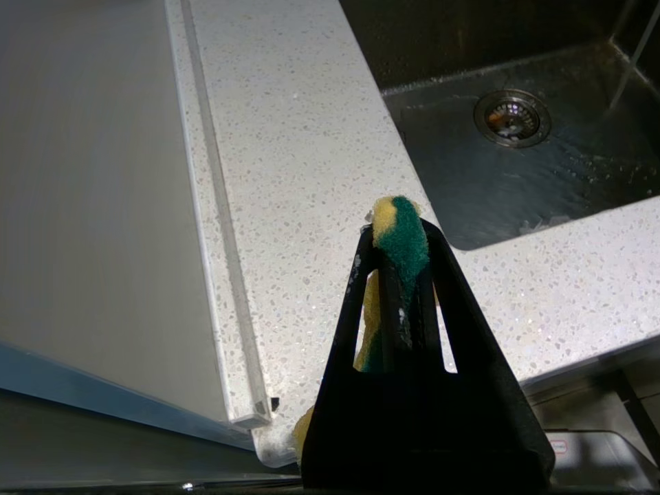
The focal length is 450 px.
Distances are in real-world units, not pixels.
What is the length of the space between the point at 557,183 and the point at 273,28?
1.432 feet

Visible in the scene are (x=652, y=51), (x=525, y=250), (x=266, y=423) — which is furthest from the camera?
(x=652, y=51)

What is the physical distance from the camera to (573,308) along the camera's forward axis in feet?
1.017

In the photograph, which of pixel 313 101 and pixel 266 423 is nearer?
pixel 266 423

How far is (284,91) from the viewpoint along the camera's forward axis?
43.3 centimetres

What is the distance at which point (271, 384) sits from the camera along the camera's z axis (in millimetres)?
303

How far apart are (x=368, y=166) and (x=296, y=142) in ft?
0.225

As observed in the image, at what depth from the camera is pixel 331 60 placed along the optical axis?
1.479 ft

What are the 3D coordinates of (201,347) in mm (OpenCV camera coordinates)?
(-69, 54, 247)

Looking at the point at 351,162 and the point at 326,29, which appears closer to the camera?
the point at 351,162

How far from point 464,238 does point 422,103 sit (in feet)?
0.829

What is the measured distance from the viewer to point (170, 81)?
1.183ft

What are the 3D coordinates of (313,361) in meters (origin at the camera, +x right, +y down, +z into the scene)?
(-0.011, 0.078, 0.309)

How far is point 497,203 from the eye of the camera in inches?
24.09

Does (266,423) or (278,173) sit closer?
(266,423)

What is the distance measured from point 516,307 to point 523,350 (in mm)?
32

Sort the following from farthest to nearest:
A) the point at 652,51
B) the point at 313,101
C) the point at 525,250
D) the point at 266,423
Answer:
the point at 652,51, the point at 313,101, the point at 525,250, the point at 266,423

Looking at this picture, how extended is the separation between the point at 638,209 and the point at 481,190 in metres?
0.285

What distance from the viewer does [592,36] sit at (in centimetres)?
73.3

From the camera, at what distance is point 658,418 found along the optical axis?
3.029ft

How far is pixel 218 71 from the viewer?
447mm

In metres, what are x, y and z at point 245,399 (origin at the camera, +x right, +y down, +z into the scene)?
(-0.048, 0.087, 0.258)
